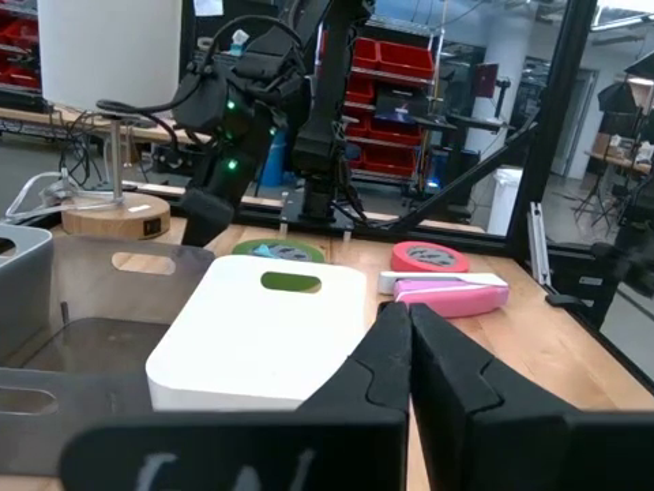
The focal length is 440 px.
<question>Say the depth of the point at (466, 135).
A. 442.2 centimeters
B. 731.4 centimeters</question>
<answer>A.</answer>
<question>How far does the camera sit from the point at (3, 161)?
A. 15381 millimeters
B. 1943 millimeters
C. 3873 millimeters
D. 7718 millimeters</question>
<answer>C.</answer>
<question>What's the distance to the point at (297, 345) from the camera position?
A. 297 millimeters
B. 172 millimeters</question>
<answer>A.</answer>
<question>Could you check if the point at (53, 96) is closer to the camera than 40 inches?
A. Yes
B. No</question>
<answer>A.</answer>
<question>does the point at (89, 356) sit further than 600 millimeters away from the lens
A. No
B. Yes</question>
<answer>A.</answer>
